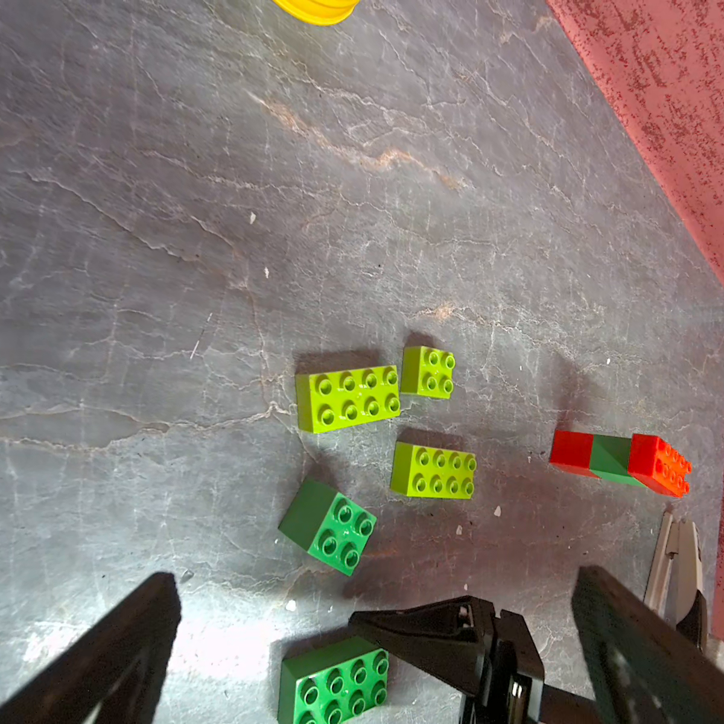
[request] how far in front of the tool tip is the dark green square brick at (x=329, y=527), along the approach
A) 89 mm B) 60 mm
[reply] A)
[request] Compute the lateral displacement of the dark green square brick at (x=329, y=527) from the center of the fingertips.
A) right by 25 mm B) left by 25 mm
[reply] B)
